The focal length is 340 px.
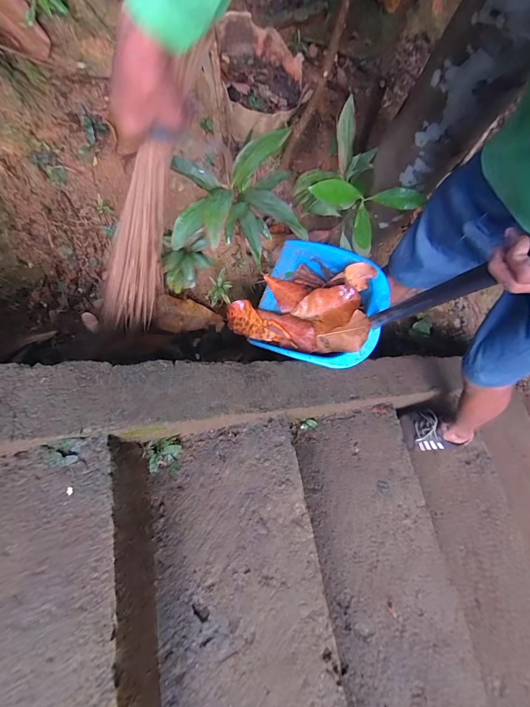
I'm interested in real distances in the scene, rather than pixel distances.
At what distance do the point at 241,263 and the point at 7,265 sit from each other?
22.47 inches

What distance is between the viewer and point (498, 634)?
0.855m

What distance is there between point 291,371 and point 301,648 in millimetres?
483

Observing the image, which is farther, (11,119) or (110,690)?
(11,119)

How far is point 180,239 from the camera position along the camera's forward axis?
1.659 feet

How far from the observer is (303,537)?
636 millimetres

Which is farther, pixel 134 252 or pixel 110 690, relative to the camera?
pixel 134 252

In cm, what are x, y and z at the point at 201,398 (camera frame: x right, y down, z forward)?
(-11.2, 8.0, 60.9)

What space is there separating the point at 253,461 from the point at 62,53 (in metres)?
1.092

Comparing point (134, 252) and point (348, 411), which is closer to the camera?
point (134, 252)

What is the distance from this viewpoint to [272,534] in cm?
63.8

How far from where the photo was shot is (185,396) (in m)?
0.596

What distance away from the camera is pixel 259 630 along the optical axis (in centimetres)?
58.7

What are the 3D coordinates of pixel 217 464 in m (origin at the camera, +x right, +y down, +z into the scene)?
(-0.093, 0.220, 0.680)

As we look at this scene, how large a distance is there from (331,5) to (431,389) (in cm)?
114.4

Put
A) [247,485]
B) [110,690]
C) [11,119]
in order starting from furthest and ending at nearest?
[11,119]
[247,485]
[110,690]

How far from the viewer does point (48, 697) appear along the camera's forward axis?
429 millimetres

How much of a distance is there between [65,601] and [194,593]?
225 mm

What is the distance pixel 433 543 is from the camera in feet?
2.563

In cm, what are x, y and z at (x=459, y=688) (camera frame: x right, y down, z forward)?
(38.7, 66.5, 68.5)

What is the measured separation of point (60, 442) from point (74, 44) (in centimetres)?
98.9

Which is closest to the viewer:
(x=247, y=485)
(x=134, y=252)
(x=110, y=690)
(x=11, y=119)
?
(x=110, y=690)

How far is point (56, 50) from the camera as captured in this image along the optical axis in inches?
32.66
